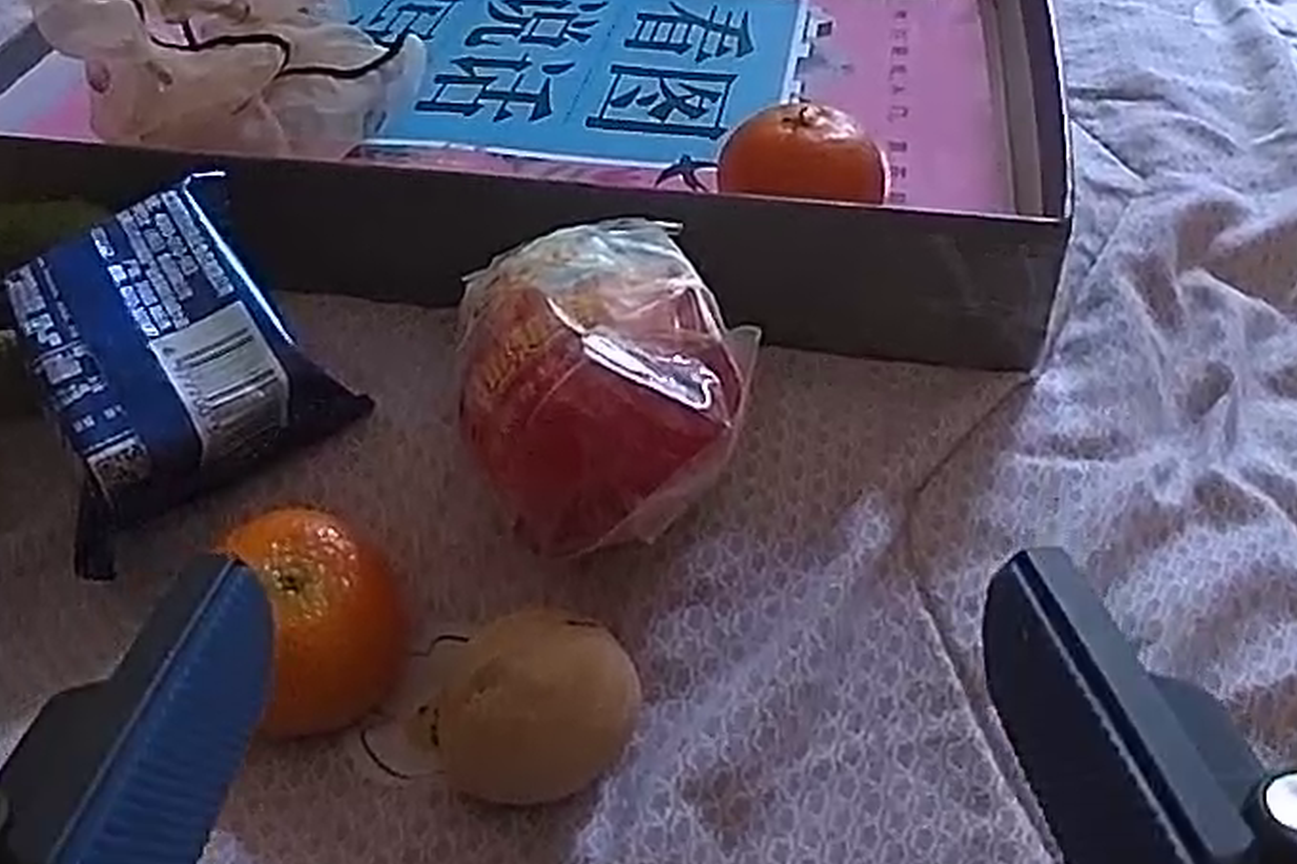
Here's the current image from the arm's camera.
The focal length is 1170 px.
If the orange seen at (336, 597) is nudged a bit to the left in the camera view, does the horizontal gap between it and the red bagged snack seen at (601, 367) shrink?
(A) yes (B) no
B
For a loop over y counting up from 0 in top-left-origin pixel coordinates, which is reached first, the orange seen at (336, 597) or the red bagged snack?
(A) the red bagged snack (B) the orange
A
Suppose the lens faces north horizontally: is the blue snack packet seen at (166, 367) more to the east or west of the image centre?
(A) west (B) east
A
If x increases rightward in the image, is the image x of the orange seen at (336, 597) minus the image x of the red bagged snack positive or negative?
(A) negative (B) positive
A
